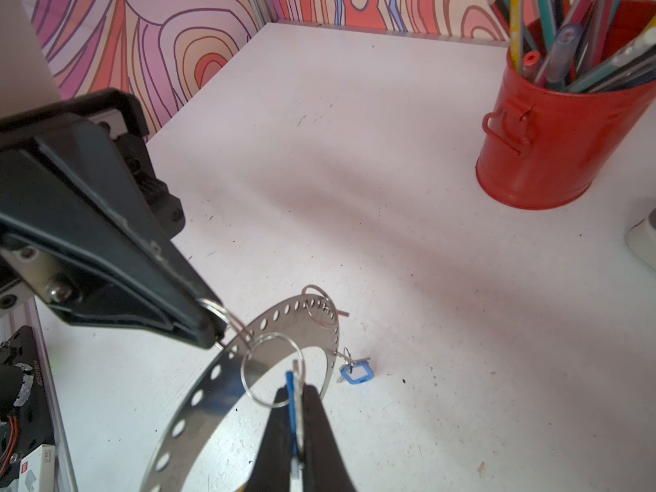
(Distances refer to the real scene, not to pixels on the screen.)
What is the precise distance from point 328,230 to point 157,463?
10.71 inches

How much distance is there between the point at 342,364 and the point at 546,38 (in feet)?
0.927

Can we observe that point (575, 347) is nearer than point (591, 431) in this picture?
No

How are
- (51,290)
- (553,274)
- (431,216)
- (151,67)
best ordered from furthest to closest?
(151,67), (431,216), (553,274), (51,290)

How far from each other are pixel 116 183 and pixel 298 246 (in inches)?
9.96

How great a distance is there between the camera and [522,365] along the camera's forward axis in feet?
0.769

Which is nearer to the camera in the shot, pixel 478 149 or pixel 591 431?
pixel 591 431

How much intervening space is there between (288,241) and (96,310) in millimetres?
248

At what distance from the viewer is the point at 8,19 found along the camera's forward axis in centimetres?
6.9

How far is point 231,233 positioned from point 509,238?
0.312 metres

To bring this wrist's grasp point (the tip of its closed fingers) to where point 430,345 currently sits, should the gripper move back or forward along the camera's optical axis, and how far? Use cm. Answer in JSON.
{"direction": "forward", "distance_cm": 16.0}

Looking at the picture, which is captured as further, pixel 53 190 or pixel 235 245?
pixel 235 245

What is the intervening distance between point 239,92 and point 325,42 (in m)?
0.187

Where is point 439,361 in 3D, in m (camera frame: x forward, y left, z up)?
(0.246, -0.091, -0.091)

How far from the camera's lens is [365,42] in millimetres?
487

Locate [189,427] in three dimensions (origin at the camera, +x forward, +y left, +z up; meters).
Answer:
(0.080, 0.043, -0.052)

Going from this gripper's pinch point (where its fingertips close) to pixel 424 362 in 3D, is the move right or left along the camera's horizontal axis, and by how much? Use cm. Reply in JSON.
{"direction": "right", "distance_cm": 9.4}

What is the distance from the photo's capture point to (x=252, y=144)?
0.439 meters

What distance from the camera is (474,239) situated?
11.33 inches

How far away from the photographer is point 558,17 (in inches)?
8.36

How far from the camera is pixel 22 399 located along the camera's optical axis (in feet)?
0.988

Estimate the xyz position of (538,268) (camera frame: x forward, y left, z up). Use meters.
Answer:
(0.264, -0.178, -0.018)

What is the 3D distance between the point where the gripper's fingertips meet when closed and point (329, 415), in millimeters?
176

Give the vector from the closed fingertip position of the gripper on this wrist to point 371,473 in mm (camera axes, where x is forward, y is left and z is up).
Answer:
(127, -46, -116)

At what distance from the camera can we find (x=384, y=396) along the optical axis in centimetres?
24.3

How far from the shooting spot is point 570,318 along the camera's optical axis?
243 mm

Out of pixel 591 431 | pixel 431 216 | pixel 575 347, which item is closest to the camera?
pixel 591 431
